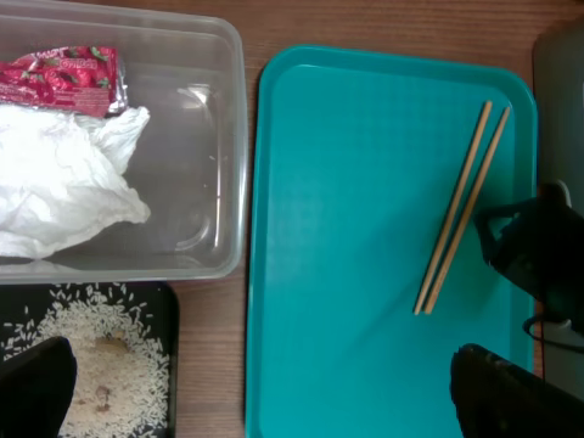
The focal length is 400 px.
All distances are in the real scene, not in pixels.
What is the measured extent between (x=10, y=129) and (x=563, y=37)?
540 millimetres

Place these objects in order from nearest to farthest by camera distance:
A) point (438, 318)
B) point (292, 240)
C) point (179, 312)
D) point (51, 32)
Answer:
point (51, 32) < point (179, 312) < point (292, 240) < point (438, 318)

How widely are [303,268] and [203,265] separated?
10.1 cm

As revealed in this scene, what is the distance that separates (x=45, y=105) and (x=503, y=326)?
1.630ft

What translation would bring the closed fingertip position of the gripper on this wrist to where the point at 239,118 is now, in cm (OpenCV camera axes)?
(-3.0, -10.5, 18.4)

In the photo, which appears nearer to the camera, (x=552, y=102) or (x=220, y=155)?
(x=220, y=155)

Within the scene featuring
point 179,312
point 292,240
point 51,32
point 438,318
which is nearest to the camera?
point 51,32

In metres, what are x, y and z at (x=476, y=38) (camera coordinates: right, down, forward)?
(0.203, -0.200, 0.450)

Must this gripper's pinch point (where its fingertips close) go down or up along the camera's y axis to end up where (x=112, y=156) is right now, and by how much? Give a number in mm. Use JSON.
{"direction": "up", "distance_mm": 88}

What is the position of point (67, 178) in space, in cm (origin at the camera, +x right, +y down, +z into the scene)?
(-18.8, -3.4, 31.7)

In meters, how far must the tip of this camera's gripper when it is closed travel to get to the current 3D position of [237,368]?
0.305

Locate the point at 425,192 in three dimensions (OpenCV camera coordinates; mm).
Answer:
(139, -27, 426)

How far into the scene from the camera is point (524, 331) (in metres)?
0.436

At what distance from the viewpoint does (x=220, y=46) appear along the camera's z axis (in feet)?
0.969

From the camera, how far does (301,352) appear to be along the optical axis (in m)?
0.389

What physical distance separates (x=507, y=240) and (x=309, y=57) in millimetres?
245

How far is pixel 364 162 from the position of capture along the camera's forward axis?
1.350ft

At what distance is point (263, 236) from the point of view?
383mm

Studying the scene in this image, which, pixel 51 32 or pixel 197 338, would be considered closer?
pixel 51 32

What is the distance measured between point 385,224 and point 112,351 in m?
0.290

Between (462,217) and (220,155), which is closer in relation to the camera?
(220,155)

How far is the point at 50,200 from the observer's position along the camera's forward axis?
0.316m

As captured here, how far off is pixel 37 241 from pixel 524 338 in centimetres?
48.8

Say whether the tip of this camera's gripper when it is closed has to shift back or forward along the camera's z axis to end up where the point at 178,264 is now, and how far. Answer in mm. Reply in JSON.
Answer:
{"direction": "forward", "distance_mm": 258}

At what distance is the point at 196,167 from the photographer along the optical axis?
1.219 ft

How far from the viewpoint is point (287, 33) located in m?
0.400

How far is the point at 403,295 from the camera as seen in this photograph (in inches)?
16.39
